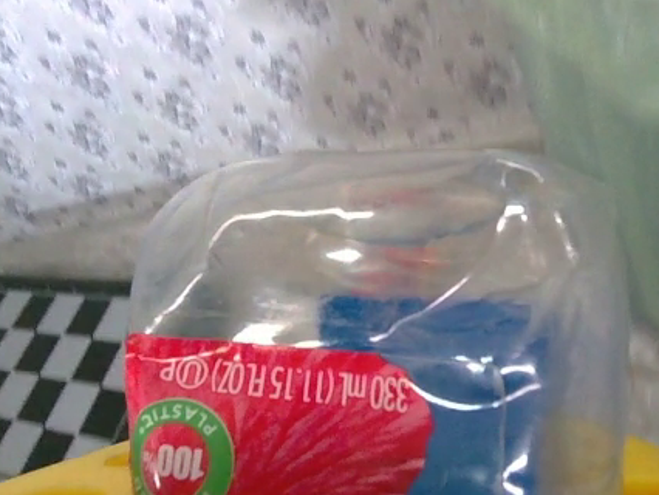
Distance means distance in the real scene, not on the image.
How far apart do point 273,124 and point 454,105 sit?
17.6 centimetres

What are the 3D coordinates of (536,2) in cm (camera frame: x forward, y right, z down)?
(18.2, 6.4, -7.6)

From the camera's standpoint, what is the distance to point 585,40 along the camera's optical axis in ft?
0.579

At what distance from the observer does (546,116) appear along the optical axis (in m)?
0.284

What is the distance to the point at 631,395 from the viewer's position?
359 mm

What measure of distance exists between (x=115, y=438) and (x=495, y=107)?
1.381 ft

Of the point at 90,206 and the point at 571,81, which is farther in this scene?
the point at 90,206

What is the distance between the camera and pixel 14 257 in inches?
30.23

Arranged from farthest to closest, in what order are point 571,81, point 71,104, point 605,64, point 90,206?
1. point 90,206
2. point 71,104
3. point 571,81
4. point 605,64

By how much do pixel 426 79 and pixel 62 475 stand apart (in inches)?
19.65

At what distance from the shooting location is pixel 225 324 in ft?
0.208

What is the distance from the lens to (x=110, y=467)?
0.077 meters

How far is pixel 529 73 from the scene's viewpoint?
274 millimetres

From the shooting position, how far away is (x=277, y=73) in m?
0.542

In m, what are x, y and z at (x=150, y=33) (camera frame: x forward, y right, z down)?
(0.522, -0.155, -0.186)

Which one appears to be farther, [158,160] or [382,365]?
[158,160]
